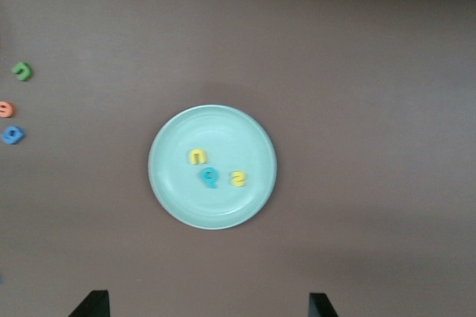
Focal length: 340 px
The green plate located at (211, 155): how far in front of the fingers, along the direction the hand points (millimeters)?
395 millimeters ahead.
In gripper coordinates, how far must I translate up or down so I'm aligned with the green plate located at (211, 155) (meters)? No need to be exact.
It's 0.05 meters up.
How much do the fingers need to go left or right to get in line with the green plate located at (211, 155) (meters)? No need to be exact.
Around 0.02 meters to the left.
